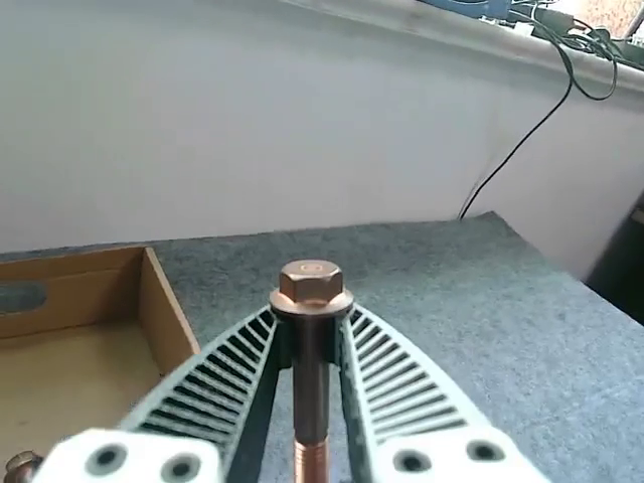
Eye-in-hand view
Question: Work out how far point (x=591, y=48) is from the bolt near (x=310, y=287). Measure in millimeters.
Answer: 706mm.

Question: Are the camera and point (x=273, y=185) separated by more than 250mm? Answer yes or no.
Answer: Yes.

Question: The bolt near (x=310, y=287) — depth? Measure in millimeters.
Answer: 109mm.

